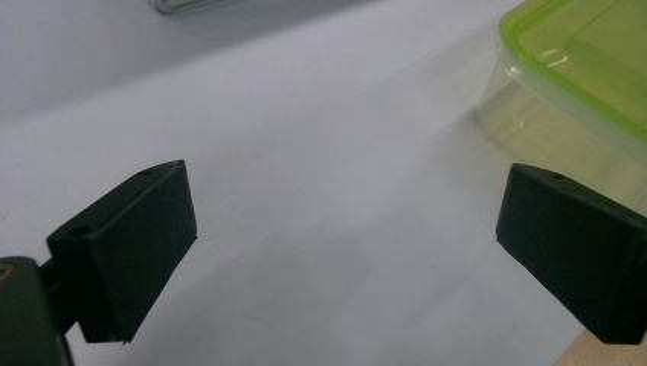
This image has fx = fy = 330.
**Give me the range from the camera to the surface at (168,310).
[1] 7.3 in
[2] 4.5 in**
[2] 4.5 in

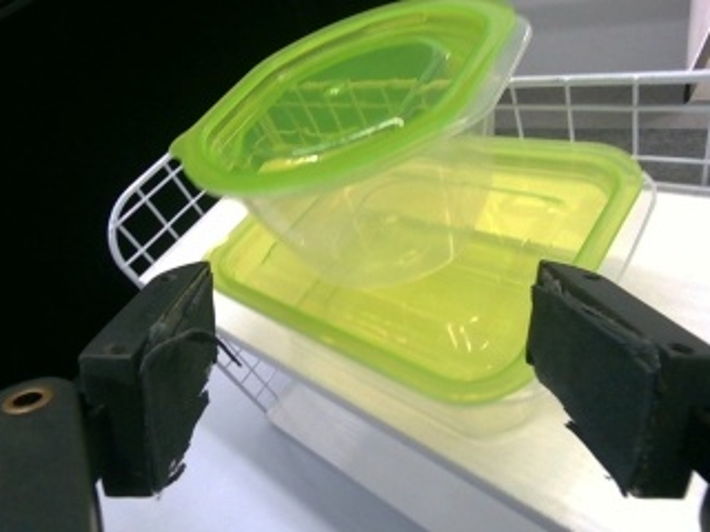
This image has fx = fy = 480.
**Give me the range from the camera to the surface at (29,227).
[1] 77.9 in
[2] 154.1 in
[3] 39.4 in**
[3] 39.4 in

